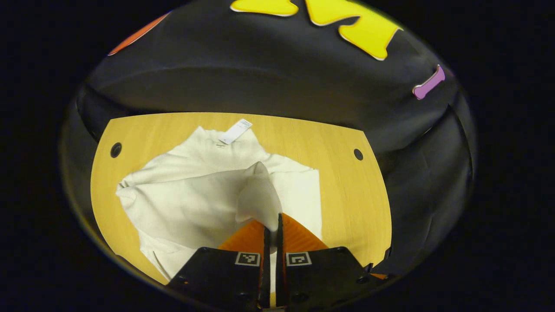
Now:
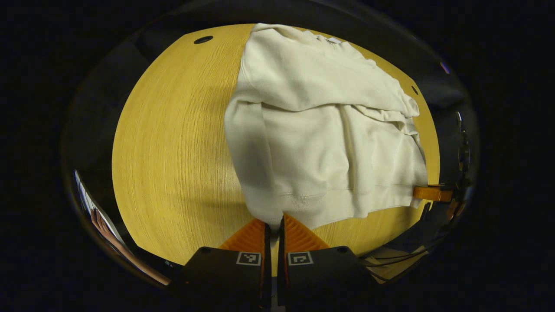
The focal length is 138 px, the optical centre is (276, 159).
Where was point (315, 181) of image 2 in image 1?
out of view
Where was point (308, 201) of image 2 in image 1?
out of view
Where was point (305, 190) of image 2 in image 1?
out of view
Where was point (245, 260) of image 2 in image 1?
on the gripper
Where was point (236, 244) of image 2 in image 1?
on the gripper
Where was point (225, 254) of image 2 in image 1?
on the gripper
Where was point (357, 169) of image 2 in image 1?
out of view
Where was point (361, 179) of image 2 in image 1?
out of view
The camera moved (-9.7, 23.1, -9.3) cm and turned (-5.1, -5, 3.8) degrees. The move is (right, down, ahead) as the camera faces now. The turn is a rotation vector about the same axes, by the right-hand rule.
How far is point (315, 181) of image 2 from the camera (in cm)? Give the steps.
In image 1: out of view, so can't triangulate
Estimated depth ≈ 14.6 cm
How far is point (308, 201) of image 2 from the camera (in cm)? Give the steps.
In image 1: out of view, so can't triangulate
Estimated depth ≈ 14.6 cm
